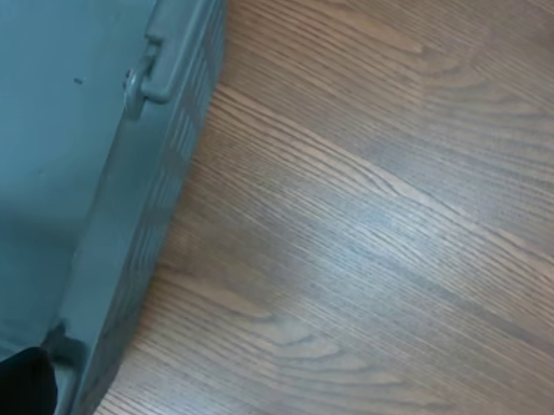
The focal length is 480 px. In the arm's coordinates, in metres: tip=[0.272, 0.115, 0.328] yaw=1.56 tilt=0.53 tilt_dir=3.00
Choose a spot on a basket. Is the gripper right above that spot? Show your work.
Basket: at (24, 50)
Where the gripper would land: (270, 268)
Error right in the picture ~ -0.215 m
Error up in the picture ~ 0.187 m
Picture right, in the arm's axes = (cos(yaw), sin(yaw)) = (cos(1.56), sin(1.56)) = (0.011, 1.000)
Picture up, in the arm's axes = (-sin(yaw), cos(yaw)) = (-1.000, 0.011)
Move = error right * picture right + error up * picture up = -0.215 * (0.011, 1.000) + 0.187 * (-1.000, 0.011) = (-0.189, -0.213) m
Goal = tip + move = (0.272, 0.115) + (-0.189, -0.213) = (0.083, -0.098) m
Distance to move = sqrt((-0.189)**2 + (-0.213)**2) = 0.285 m
Lined up (within 0.02 m)? 0.285 >= 0.02, so no
